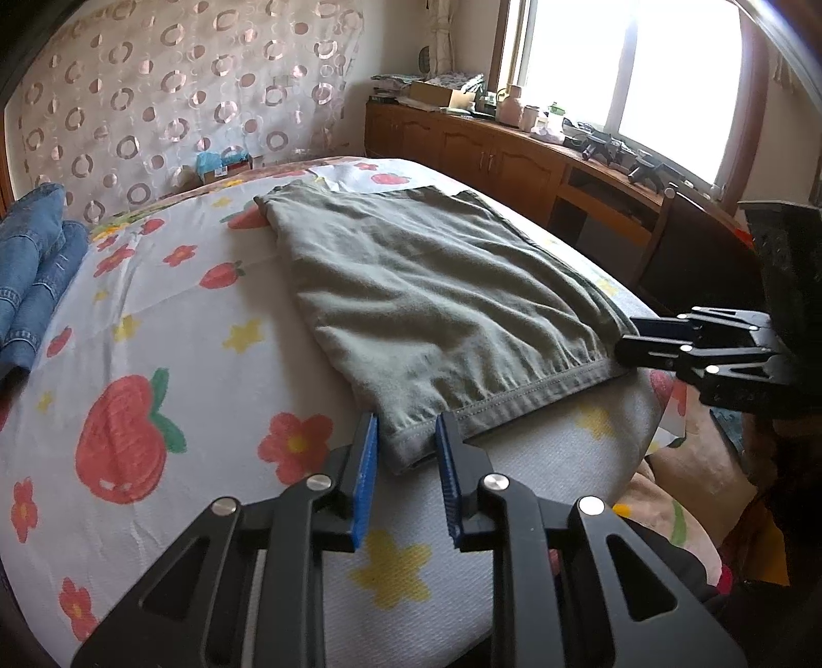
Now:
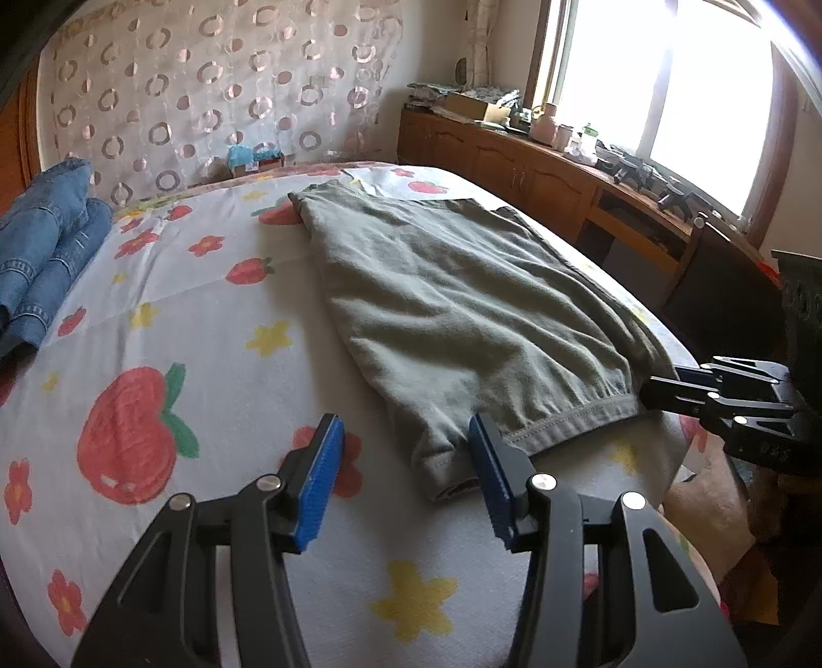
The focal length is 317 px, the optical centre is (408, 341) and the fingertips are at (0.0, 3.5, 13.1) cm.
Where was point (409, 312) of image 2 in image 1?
[370, 298]
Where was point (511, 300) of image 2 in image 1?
[471, 279]
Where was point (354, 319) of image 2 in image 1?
[319, 310]
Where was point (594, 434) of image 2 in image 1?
[553, 405]
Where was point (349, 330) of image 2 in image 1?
[315, 320]
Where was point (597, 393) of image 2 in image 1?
[554, 368]
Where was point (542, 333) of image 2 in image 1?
[501, 308]
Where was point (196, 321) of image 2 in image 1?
[175, 327]
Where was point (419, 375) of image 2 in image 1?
[381, 355]
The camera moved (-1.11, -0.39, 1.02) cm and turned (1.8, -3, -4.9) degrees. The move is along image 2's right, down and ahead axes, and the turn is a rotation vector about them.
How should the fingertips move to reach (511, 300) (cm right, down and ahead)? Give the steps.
In image 1: (471, 279)
Lens distortion: too large to triangulate
Depth ~ 19.3 cm
Right of the camera ~ 6.6 cm
Down from the camera ~ -2.6 cm
Offset = (right, down, depth) - fingertips = (6.6, -2.6, 19.3) - (0.0, 3.5, 13.1) = (6.6, -6.1, 6.2) cm
Would closing now pinch that exact spot? no
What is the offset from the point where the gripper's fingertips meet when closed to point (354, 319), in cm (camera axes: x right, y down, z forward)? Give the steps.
In image 1: (319, 310)
Lens distortion: too large to triangulate
Depth ~ 15.7 cm
Right of the camera = (x - centre x) * depth / focal length = (354 - 408) * 15.7 / 317 = -2.7 cm
Down from the camera = (y - centre y) * depth / focal length = (319 - 341) * 15.7 / 317 = -1.1 cm
Offset = (right, down, depth) - fingertips = (-2.7, -1.1, 15.7) - (0.0, 3.5, 13.1) = (-2.7, -4.6, 2.6) cm
Would closing now pinch that exact spot? no
